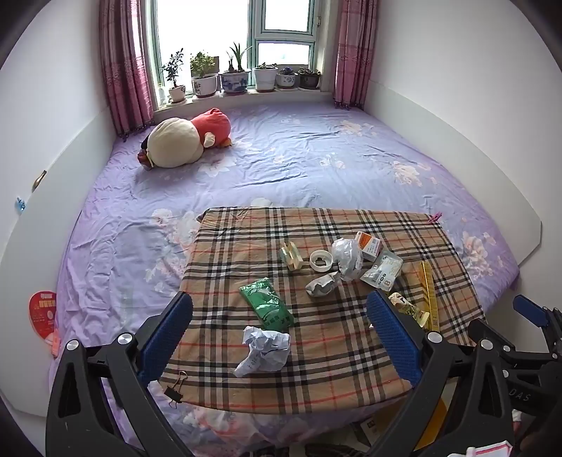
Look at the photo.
| depth at the spot at (x=318, y=366) (cm) | 24.1 |
| the spot at (x=252, y=410) depth estimate (cm) | 19.7 |
| the spot at (x=366, y=236) depth value (cm) | 38.8 |
| camera depth of the spot at (x=399, y=163) (cm) | 111.2 |
| proximity winner the spot at (x=422, y=363) vs the spot at (x=225, y=120) | spot at (x=422, y=363) |
| the spot at (x=169, y=388) z-depth (cm) | 20.4 |
